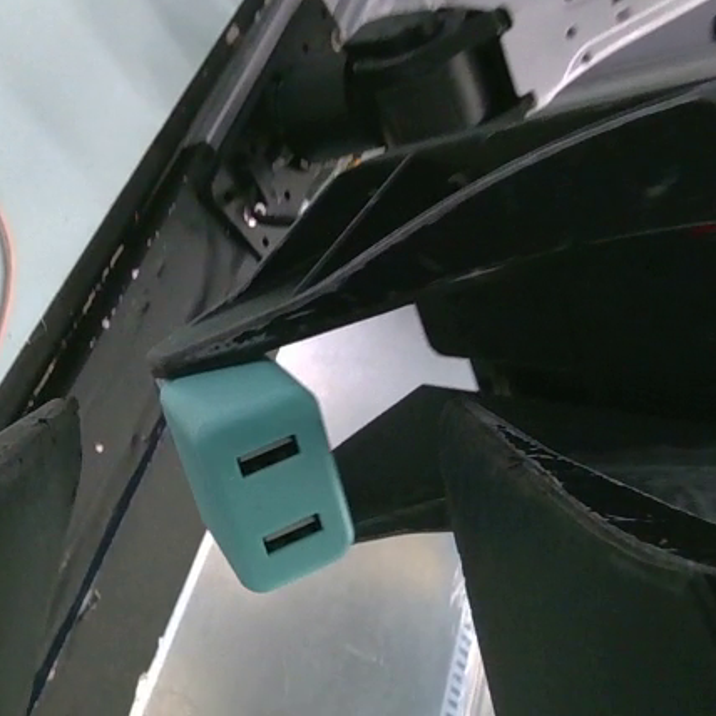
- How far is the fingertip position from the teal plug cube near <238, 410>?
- Distance is 14 millimeters.
